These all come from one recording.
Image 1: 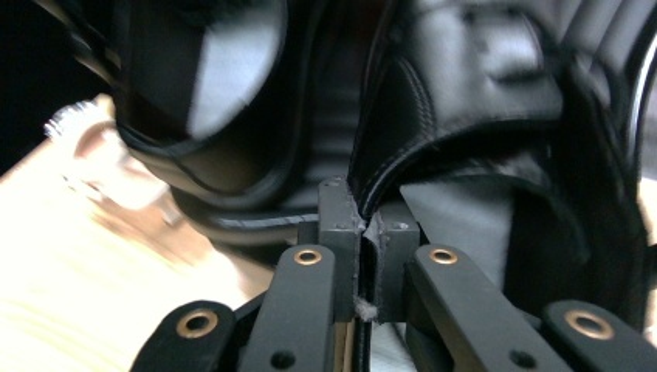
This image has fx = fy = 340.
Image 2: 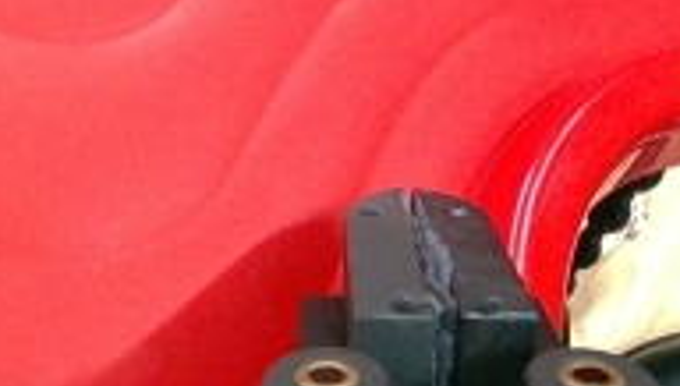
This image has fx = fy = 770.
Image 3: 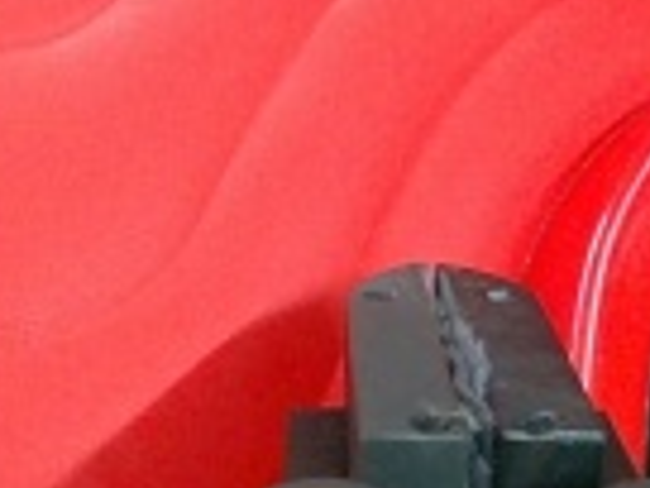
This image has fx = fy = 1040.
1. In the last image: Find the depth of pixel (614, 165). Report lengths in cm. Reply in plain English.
14.2 cm, roughly.
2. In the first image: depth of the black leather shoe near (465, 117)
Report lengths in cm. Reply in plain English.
About 8.6 cm.
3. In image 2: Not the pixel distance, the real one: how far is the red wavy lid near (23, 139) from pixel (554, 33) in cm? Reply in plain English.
I get 10.6 cm.
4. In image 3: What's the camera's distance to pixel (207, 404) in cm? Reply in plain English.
13.4 cm.
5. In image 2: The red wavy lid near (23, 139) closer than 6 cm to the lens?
no
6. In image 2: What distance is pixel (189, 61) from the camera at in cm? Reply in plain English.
Approximately 13.4 cm.
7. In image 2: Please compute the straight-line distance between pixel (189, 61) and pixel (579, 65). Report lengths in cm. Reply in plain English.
roughly 8.1 cm
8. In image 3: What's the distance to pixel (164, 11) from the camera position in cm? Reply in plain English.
13.9 cm.
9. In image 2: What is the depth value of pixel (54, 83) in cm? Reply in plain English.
12.4 cm, roughly.
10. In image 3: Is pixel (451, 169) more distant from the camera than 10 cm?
yes
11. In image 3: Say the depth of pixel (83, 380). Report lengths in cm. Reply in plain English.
About 12.9 cm.
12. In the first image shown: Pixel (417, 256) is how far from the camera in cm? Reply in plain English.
Around 7.1 cm.
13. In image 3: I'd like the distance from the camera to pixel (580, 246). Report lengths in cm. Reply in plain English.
About 13.0 cm from the camera.
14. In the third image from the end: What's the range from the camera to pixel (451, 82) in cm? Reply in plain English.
It's roughly 9.0 cm from the lens.
